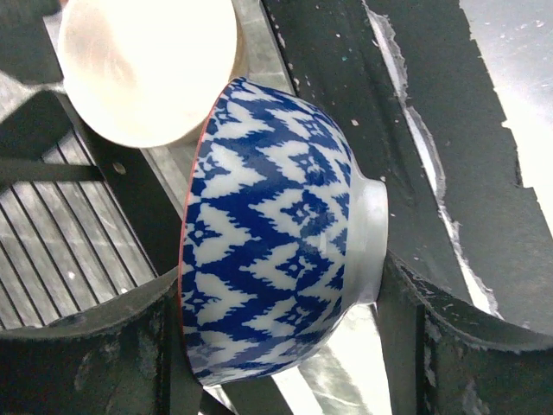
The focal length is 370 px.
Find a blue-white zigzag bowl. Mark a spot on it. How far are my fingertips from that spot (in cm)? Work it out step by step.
Where the fingertips would meet: at (298, 253), depth ≈ 14.9 cm
Blue-white zigzag bowl: at (282, 244), depth ≈ 10.0 cm
Forward = object depth - fingertip depth = 10.0 - 14.9 = -4.9 cm
Right of the fingertips ≈ -0.2 cm
Down from the fingertips ≈ -0.8 cm
Straight-line distance = √(forward² + right² + down²) = √((-4.9)² + (-0.2)² + (-0.8)²) = 5.0 cm
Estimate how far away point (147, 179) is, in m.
0.25
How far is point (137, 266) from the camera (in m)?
0.29
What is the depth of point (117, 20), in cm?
21.0
